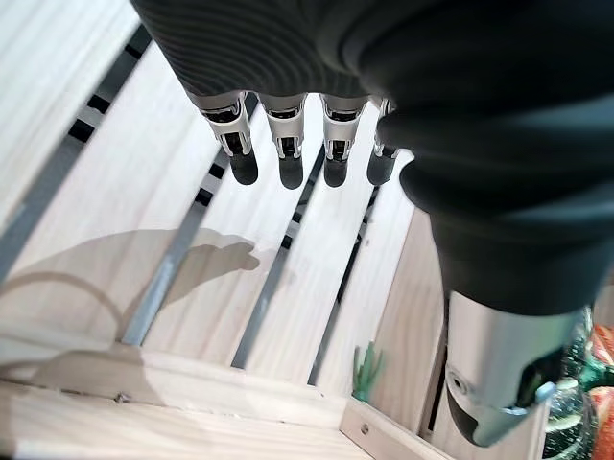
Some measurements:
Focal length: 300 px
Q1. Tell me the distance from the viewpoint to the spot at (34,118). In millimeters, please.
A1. ~158 millimeters.

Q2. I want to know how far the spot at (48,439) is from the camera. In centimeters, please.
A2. ~10.8 centimeters.

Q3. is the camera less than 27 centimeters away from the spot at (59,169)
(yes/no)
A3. Yes.

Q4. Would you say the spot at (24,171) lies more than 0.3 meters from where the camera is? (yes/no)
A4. No.

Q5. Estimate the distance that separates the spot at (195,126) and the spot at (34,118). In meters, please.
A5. ~0.082 meters.

